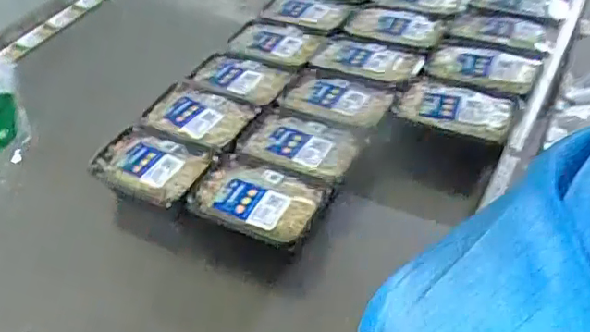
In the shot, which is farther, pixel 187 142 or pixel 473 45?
pixel 473 45

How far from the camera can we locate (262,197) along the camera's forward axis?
796 millimetres

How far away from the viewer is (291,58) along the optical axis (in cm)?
105.5

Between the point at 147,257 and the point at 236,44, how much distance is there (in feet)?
1.454

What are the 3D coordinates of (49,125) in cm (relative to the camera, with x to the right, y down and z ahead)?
(-76.3, -12.6, 175.0)

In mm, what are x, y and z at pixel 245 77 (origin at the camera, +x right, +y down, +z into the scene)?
(-89, -159, 1013)

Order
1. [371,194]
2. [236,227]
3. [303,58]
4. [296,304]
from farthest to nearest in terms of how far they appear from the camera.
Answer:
[303,58], [296,304], [371,194], [236,227]

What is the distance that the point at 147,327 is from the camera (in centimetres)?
96.4

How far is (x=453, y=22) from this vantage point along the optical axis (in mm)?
1057

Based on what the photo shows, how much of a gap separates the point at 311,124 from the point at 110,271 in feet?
1.348

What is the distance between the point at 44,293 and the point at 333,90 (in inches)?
23.18

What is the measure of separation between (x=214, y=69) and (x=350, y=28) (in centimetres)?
27.3

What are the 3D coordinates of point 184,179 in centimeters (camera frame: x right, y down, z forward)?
(-16.4, 2.1, 83.8)

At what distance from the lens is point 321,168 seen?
831 millimetres

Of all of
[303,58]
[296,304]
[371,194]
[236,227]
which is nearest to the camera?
[236,227]

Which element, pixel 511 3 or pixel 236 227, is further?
pixel 511 3

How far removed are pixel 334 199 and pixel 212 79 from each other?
13.25 inches

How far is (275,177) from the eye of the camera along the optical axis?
0.818 meters

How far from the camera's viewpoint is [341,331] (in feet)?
3.209

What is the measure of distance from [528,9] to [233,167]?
0.660 m

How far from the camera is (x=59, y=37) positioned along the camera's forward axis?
1482 millimetres

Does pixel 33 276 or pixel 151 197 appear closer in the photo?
pixel 151 197

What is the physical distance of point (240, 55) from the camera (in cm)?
107.8
